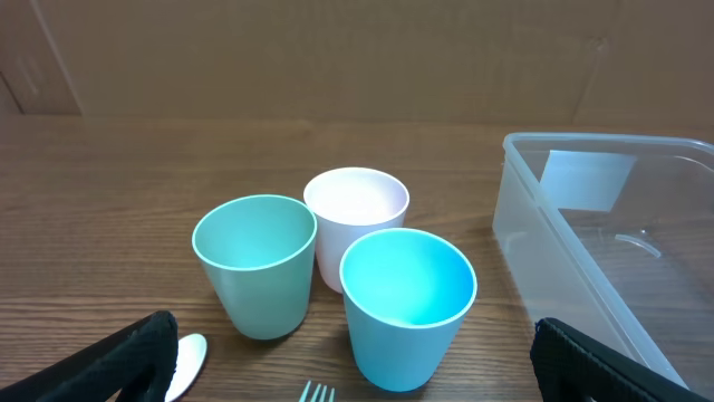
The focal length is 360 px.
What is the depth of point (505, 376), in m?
0.244
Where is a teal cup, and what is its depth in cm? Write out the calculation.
Location: (253, 235)
Edges: (237, 199), (301, 322)
Apparent size = sqrt((301 - 237)^2 + (322 - 199)^2) = 139 px
Actual size: about 9.9 cm
Depth = focal length * actual size / apparent size = 360 * 9.9 / 139 = 25.6 cm
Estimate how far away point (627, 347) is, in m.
0.171
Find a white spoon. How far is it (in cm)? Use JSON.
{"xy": [192, 344], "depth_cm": 25.0}
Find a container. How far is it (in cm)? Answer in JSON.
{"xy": [604, 219], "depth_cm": 36.7}
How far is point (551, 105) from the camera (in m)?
0.581
